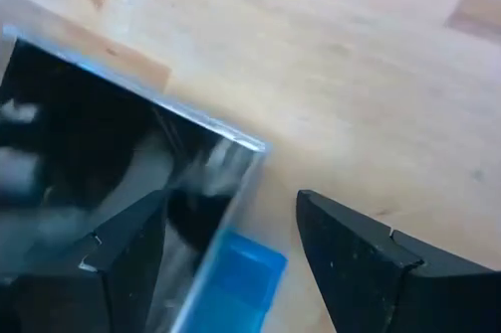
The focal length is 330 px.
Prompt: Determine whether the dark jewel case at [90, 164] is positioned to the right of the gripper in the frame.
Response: no

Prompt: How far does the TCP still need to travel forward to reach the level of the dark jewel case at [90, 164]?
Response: roughly 1.3 inches

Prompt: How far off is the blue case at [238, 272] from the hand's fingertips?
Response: roughly 1.0 inches

